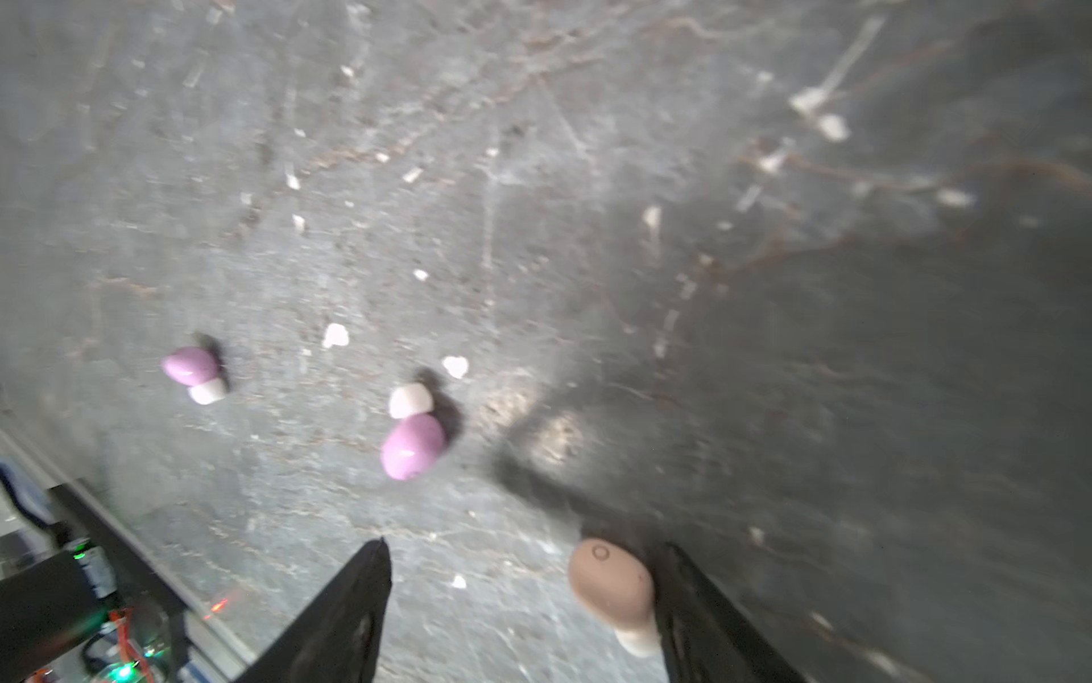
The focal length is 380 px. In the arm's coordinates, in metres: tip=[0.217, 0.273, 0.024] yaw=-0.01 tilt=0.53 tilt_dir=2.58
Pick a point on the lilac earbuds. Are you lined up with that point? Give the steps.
Lilac earbuds: at (412, 446)
Spot straight below the gripper: (553, 523)
Offset right in the image ≈ -0.039 m
Offset up in the image ≈ 0.019 m
Image right, in the arm's axes = (cos(yaw), sin(yaw)) = (cos(-0.01), sin(-0.01)) = (1.000, -0.010)
Image up, in the arm's axes = (-sin(yaw), cos(yaw)) = (0.010, 1.000)
Move = offset right × image right + offset up × image up = -0.039 × (1.000, -0.010) + 0.019 × (0.010, 1.000) = (-0.039, 0.019) m
New position = tip + move = (0.217, 0.273) + (-0.039, 0.019) = (0.178, 0.292) m
Length of the move = √((-0.039)² + 0.019²) = 0.043 m
Lined up (within 0.02 m)? 0.043 ≥ 0.02, so no
